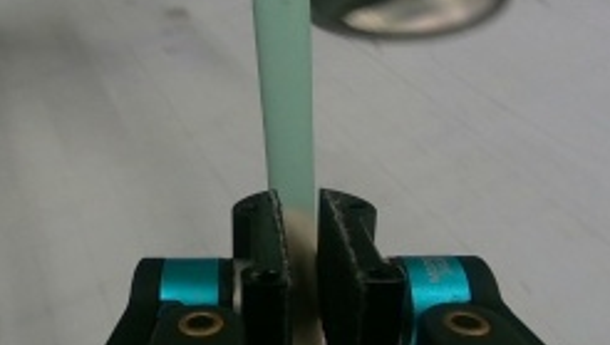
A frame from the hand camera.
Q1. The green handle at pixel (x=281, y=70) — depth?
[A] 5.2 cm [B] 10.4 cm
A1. B

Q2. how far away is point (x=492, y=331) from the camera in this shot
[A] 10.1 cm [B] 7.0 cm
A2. B

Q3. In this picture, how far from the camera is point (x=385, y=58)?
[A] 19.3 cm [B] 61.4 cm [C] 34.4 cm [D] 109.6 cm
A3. C

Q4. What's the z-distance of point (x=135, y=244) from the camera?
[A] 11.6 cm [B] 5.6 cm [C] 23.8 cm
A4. C

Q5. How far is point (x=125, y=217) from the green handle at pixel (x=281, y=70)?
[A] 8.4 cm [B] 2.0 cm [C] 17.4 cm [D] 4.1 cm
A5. C

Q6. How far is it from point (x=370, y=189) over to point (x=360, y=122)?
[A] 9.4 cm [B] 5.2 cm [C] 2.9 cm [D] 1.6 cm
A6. B

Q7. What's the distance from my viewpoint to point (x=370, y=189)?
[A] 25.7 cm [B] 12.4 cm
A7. A

